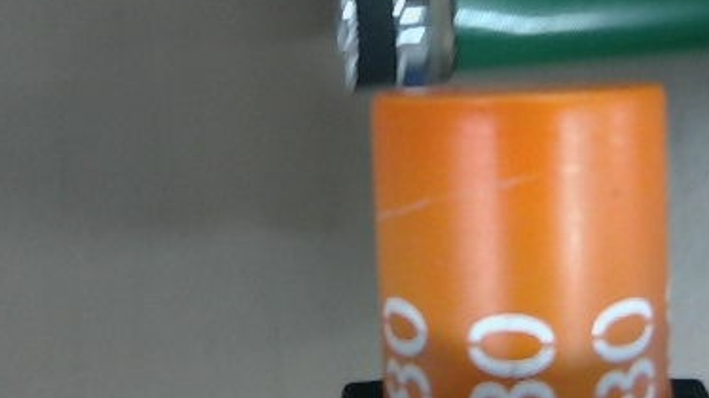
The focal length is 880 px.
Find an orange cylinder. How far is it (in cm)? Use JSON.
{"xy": [520, 201], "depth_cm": 11.2}
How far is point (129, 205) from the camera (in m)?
0.272
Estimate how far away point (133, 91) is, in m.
0.270
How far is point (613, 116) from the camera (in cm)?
11.5
